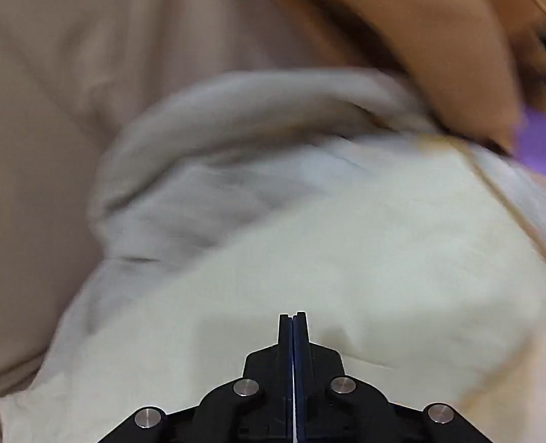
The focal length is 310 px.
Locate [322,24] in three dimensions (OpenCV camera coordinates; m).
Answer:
(0.050, -0.214, 0.286)

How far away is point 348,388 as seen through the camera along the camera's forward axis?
2.83 inches

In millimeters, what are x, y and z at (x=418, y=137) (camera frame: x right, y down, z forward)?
(116, -70, 227)

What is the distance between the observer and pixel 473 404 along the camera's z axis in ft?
0.32

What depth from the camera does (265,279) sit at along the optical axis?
0.20 meters

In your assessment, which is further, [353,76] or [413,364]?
[353,76]

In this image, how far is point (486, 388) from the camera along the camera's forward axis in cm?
9.8

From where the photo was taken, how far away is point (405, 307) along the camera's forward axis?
0.470 feet

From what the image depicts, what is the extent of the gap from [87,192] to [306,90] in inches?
12.12

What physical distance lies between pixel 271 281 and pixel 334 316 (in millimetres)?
49

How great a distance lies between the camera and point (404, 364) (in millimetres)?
127

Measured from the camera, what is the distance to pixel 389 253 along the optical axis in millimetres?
165

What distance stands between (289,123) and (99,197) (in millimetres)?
203

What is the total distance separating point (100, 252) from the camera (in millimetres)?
401

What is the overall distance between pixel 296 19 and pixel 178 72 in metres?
0.14

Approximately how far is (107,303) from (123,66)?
24.5 centimetres

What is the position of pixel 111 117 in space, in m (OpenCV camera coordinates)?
(-0.175, -0.116, 0.296)

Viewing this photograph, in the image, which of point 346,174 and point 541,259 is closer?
point 541,259

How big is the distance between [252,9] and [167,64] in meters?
0.11

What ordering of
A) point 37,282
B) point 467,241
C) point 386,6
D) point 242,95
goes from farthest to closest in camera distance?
1. point 37,282
2. point 242,95
3. point 386,6
4. point 467,241

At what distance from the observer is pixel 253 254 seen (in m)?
0.21

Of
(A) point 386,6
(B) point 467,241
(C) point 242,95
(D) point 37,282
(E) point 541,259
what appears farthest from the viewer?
(D) point 37,282

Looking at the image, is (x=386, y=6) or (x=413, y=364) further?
(x=386, y=6)
